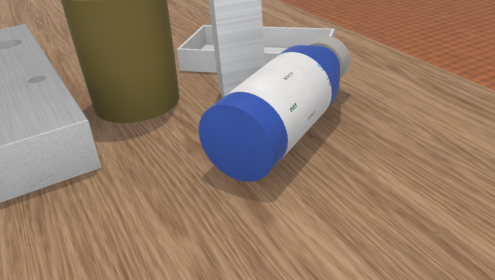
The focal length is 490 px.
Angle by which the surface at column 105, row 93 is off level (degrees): 88°
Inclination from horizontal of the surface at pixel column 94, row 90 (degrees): 87°
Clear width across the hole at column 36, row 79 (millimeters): 11 mm
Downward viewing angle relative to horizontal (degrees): 32°
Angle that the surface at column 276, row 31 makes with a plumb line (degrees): 0°
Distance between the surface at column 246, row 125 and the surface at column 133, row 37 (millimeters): 102 mm
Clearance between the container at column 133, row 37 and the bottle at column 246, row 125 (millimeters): 61 mm
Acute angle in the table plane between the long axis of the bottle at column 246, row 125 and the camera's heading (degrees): 34°
